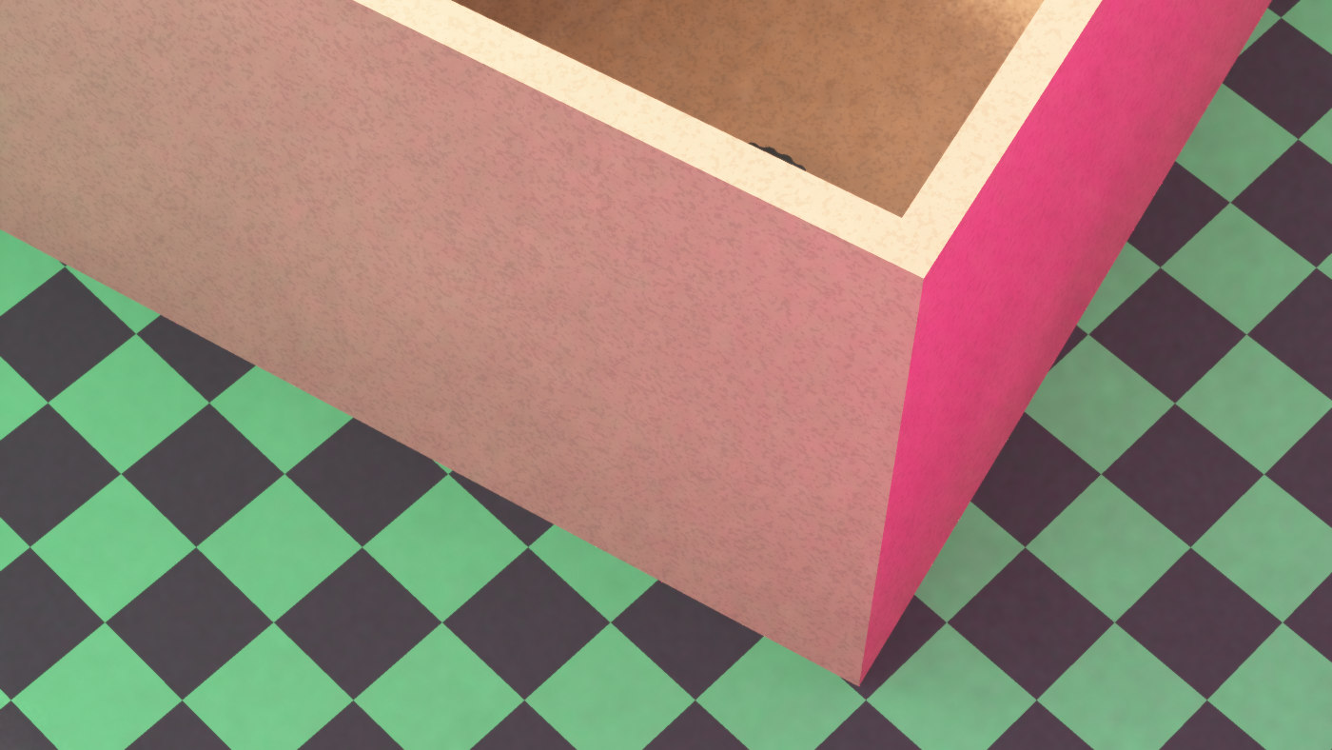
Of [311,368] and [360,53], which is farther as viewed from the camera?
[311,368]

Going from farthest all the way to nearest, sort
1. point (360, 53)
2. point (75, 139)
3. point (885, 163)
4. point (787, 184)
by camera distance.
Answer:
point (885, 163) → point (75, 139) → point (360, 53) → point (787, 184)

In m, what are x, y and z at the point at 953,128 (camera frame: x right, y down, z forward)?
(0.071, -0.061, 0.697)

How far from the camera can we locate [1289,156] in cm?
69.7

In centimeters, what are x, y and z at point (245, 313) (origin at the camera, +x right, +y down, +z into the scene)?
(-9.6, -1.4, 64.4)

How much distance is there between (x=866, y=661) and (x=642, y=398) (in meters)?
0.09

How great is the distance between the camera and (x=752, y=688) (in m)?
0.62

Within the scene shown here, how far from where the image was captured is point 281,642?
62.9cm

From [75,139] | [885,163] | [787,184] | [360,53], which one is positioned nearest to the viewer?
[787,184]

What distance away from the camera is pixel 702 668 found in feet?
2.06

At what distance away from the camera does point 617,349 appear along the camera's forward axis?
55.9 cm

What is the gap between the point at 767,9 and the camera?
0.72 metres

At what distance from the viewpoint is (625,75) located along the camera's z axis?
705 mm

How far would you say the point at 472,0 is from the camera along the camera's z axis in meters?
0.72

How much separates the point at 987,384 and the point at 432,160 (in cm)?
13.2

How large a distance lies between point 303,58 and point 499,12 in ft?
0.61

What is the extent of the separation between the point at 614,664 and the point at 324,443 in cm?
8.8

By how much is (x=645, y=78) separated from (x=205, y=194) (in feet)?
0.46

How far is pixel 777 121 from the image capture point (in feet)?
2.29

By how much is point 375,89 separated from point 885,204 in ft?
0.63

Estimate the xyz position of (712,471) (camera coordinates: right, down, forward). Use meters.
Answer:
(0.010, 0.020, 0.579)

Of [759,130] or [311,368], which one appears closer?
[311,368]
